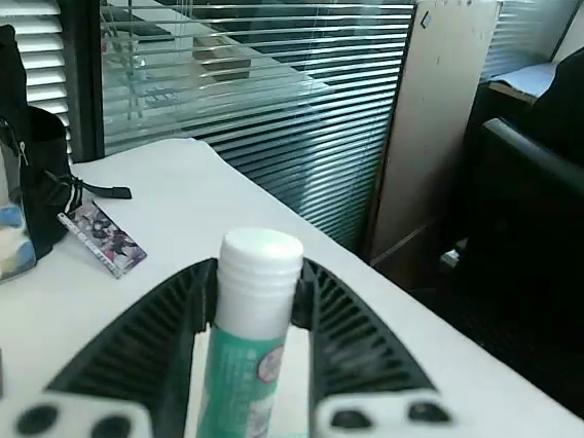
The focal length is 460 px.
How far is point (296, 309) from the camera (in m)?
0.127
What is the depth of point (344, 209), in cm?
133.6
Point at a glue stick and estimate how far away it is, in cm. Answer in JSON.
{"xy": [260, 260], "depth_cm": 12.0}
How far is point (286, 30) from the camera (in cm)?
87.7
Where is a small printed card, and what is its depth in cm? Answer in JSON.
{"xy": [109, 243], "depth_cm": 53.3}
